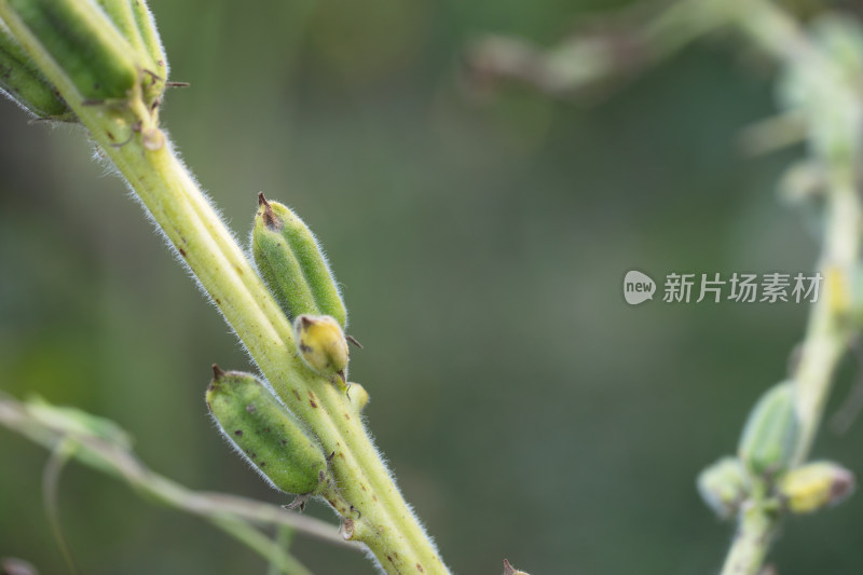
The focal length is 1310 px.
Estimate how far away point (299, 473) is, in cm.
19.4
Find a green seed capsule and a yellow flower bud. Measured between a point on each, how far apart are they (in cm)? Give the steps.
Green seed capsule: at (293, 264), depth ≈ 20.1 cm
Yellow flower bud: at (816, 487), depth ≈ 25.7 cm
Gap across the image ≈ 10.5 cm
Depth gap = 25.7 − 20.1 = 5.6 cm
Straight-line distance = √(gap across the image² + depth gap²) = √(10.5² + 5.6²) = 11.9 cm
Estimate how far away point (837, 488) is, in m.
0.26
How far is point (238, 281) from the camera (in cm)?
19.8
